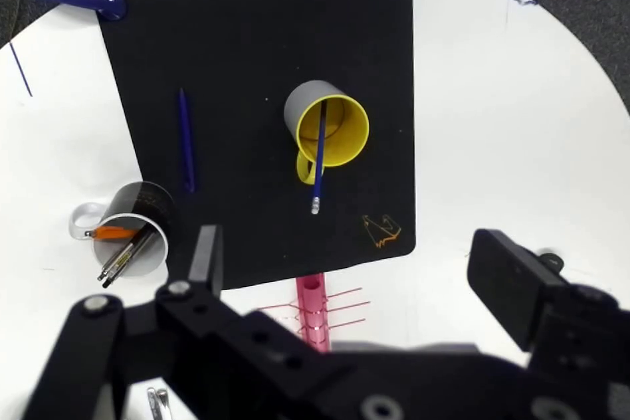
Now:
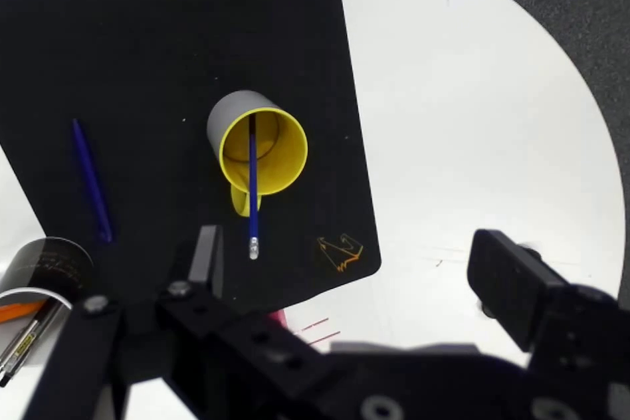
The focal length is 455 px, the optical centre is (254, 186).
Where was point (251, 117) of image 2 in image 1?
[323, 102]
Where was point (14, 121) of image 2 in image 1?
[135, 84]
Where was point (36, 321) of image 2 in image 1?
[131, 244]
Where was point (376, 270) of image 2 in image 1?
[410, 251]
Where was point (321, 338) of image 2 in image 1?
[353, 305]
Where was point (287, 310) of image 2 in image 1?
[327, 274]
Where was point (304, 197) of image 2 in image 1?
[356, 177]
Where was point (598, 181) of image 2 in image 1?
[628, 200]
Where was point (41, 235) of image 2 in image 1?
[139, 179]
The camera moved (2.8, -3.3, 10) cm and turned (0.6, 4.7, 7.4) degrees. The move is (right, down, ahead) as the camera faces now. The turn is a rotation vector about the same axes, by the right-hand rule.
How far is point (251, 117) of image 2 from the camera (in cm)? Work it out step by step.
Match in image 1: (323, 102)
Lens distortion: small
Without the rotation = (323, 102) rotated by (-0.6, -4.7, -7.4) degrees = (274, 102)
Disparity in x = 274 − 251 = 23 px
Pixels from centre = 274 − 254 = 20 px
Depth = (focal length × move right − pixels from centre × move ahead) ÷ disparity = (455 × 2.8 − 20 × 10) ÷ 23 = (1274 − 200) ÷ 23 = 1074 ÷ 23 = 46.7 cm
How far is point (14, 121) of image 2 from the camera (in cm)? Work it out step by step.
Match in image 1: (135, 84)
Lens distortion: small
Without the rotation = (135, 84) rotated by (-0.6, -4.7, -7.4) degrees = (82, 105)
Disparity in x = 82 − 14 = 68 px
Pixels from centre = 82 − 254 = -172 px
Depth = (focal length × move right − pixels from centre × move ahead) ÷ disparity = (455 × 2.8 − (-172) × 10) ÷ 68 = (1274 − (-1720)) ÷ 68 = 2994 ÷ 68 = 44.0 cm
